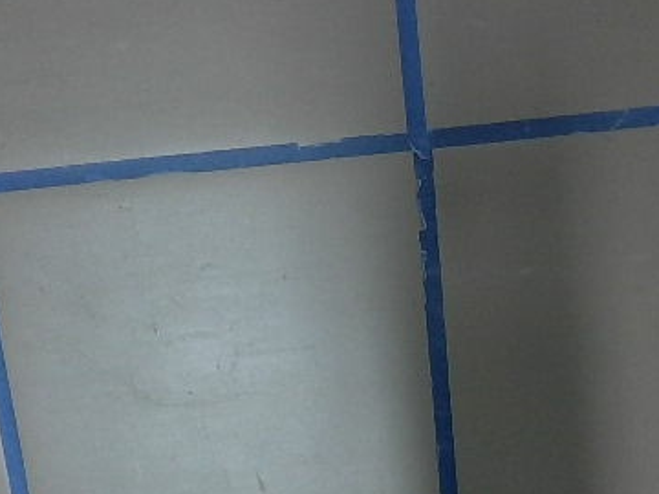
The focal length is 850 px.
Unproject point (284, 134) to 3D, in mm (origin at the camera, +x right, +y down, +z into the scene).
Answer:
(-23, -58, 448)

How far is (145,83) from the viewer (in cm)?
44.6

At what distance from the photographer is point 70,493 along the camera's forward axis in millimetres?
477

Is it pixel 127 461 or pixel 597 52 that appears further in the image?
pixel 127 461

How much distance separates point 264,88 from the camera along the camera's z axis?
1.462 feet

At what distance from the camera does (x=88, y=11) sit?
0.442 m

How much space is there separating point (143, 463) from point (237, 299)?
0.360 feet

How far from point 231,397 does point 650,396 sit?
0.764 ft

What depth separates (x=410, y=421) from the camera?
0.468 m

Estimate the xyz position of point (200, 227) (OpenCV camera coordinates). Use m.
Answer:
(-0.069, -0.010, 0.456)

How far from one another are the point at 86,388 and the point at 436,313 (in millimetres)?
197

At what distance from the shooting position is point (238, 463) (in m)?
0.473

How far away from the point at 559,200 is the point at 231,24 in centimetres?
19.2

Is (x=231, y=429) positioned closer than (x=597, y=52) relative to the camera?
No

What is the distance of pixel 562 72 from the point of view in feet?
1.449

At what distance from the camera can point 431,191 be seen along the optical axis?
0.451 meters

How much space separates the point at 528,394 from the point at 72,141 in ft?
0.918

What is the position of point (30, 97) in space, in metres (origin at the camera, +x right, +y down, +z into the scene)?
(-0.154, -0.076, 0.448)

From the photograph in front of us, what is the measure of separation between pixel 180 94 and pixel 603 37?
21.8 cm

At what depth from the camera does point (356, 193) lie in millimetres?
452
